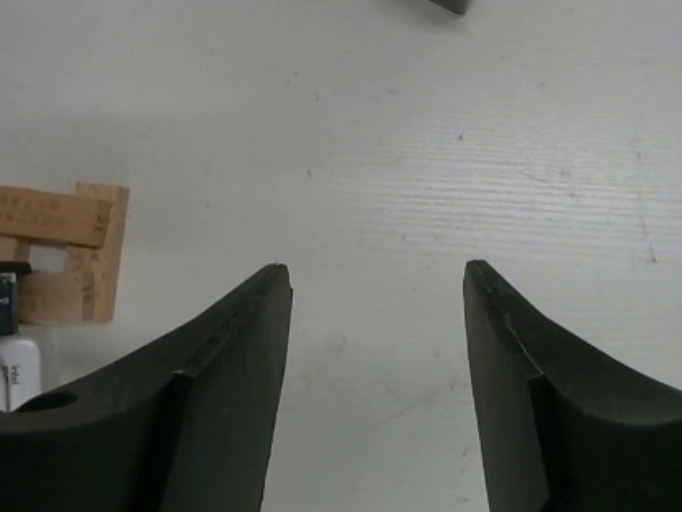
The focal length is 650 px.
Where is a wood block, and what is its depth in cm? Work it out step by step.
Position in the image: (8, 211)
Endpoints: (31, 239), (37, 192)
Apparent size = √((37 - 31)² + (239 - 192)²) = 47 px
True size ≈ 2.5 cm
Depth = focal length · true size / apparent size = 650 · 2.5 / 47 = 34.6 cm
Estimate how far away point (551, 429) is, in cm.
6.6
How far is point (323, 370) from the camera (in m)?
0.348
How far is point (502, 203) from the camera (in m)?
0.356
